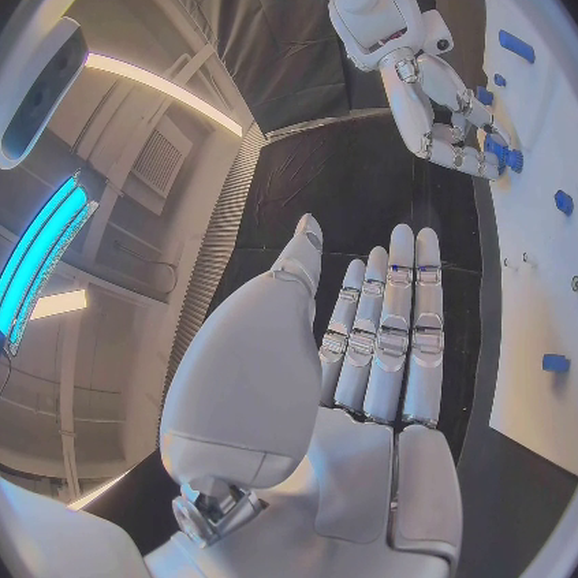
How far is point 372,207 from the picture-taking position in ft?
2.46

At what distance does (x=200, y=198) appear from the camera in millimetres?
1560

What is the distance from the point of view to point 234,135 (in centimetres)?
165.9

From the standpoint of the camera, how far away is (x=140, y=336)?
4.203 ft

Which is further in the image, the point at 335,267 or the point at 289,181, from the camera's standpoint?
the point at 289,181

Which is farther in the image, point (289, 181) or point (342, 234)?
point (289, 181)

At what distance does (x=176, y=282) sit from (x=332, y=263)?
51.61 inches

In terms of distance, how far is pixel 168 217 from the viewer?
153.6cm

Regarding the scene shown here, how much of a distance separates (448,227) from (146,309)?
2089 millimetres

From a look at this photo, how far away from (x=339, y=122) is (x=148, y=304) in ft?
6.15

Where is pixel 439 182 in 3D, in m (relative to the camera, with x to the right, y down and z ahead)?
(0.657, -0.388, 0.602)

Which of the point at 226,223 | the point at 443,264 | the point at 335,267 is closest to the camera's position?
the point at 443,264

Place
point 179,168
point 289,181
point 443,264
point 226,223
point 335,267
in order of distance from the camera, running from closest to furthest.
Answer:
point 443,264
point 335,267
point 289,181
point 226,223
point 179,168

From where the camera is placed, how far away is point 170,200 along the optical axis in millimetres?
1551

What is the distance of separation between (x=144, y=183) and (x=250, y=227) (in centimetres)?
120.4

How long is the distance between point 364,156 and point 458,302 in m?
0.72

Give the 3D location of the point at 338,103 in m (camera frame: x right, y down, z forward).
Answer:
(0.306, -0.963, 0.941)

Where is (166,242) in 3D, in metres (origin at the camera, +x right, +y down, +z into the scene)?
(-1.149, -0.358, 1.492)

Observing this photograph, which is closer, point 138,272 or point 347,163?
point 347,163

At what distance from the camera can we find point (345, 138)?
93.3cm

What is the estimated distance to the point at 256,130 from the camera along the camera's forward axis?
4.897ft

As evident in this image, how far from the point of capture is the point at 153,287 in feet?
4.67

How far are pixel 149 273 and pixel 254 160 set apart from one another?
1228 mm
